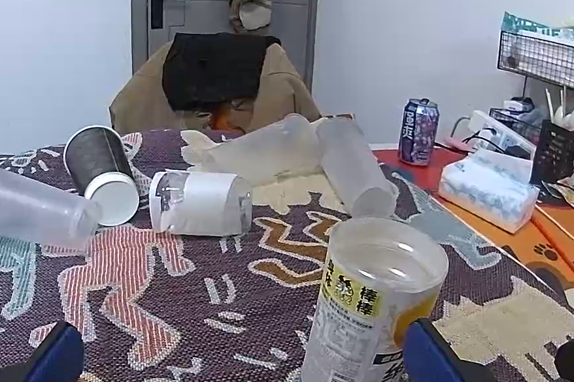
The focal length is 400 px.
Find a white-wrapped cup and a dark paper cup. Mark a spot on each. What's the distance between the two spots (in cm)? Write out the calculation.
White-wrapped cup: at (188, 201), depth ≈ 40.8 cm
Dark paper cup: at (94, 157), depth ≈ 45.7 cm
Offset in the image plane ≈ 13.4 cm
Depth offset = 45.7 - 40.8 = 4.9 cm
Straight-line distance = √(offset in the image plane² + depth offset²) = √(13.4² + 4.9²) = 14.3 cm
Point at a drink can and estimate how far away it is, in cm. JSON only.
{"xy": [421, 118], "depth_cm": 63.2}
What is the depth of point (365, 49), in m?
1.532
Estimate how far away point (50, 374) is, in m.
0.088
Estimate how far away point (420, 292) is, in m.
0.167
